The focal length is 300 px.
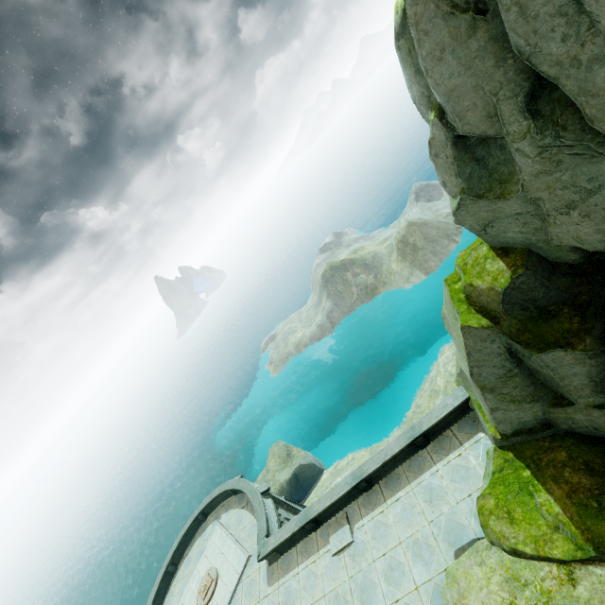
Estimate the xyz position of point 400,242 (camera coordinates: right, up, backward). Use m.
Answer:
(14.24, 8.74, -44.03)

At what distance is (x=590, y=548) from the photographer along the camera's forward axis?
8164 mm

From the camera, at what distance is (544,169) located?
5.69m

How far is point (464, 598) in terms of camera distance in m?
9.64

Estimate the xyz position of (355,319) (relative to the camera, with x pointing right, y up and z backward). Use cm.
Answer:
(865, -283, -4900)

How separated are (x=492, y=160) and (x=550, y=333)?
544 centimetres

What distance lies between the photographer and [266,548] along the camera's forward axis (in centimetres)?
1647

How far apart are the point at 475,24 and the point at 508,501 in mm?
13008

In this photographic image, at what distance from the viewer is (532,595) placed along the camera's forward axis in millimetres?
8586

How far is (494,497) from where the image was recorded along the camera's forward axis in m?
10.5

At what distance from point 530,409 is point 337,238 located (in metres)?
59.4

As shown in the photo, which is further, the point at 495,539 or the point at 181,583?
the point at 181,583

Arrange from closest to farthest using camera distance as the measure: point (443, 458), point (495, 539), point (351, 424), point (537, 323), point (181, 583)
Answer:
1. point (537, 323)
2. point (495, 539)
3. point (443, 458)
4. point (181, 583)
5. point (351, 424)

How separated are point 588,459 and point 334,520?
11.3 m

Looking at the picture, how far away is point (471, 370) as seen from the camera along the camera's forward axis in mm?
10375

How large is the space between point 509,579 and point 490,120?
41.3 ft

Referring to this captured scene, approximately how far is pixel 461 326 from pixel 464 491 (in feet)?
23.8

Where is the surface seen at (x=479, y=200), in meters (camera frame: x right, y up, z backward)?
(4.28, 2.45, -7.30)

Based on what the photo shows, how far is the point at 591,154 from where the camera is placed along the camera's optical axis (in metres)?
5.21

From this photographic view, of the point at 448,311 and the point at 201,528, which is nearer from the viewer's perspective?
the point at 448,311

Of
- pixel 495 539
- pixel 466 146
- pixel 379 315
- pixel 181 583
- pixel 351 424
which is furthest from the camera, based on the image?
pixel 379 315

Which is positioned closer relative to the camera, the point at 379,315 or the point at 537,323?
the point at 537,323

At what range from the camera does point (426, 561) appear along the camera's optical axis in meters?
11.5
